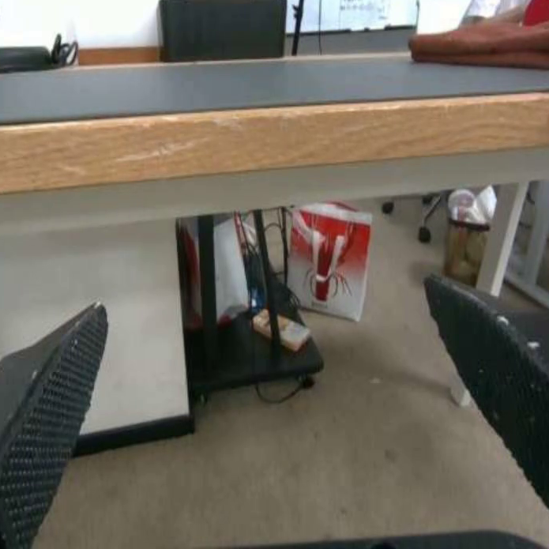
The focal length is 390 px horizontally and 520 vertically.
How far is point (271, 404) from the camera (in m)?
1.11
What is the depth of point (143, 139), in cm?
19.4
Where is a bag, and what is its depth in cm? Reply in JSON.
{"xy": [330, 235], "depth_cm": 138.1}
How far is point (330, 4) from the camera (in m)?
2.95
